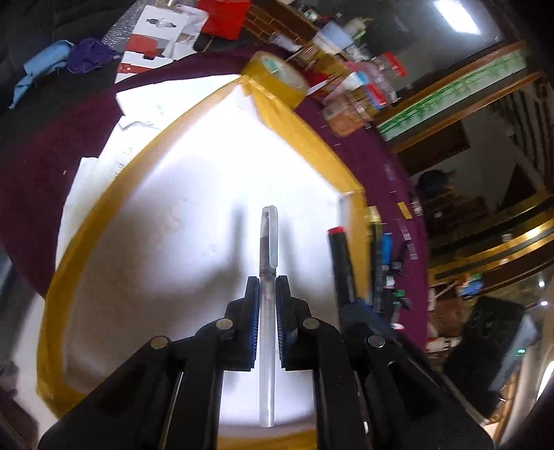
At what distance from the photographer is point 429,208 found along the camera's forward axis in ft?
9.241

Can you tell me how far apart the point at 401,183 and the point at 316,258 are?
0.668 m

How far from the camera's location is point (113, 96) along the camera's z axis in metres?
0.132

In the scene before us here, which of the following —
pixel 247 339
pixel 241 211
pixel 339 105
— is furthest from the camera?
pixel 339 105

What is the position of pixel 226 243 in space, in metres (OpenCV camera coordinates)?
(-0.030, 0.012, 0.160)

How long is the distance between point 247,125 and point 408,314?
19.77 inches

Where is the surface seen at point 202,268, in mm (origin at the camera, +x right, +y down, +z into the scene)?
(-44, 28, 141)

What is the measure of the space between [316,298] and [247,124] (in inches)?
7.91

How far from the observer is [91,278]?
9.0cm

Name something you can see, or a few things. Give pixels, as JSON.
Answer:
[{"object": "clear pen", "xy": [267, 263]}]

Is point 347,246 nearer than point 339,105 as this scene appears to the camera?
Yes

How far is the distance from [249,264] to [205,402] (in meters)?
0.126

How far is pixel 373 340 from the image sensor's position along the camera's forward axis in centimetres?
6.6

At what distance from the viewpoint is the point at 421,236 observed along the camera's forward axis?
658 mm

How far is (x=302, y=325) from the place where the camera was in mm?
78

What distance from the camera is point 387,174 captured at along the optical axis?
1.880 ft

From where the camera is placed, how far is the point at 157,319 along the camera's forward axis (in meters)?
0.110

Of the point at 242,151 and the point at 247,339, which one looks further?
the point at 242,151
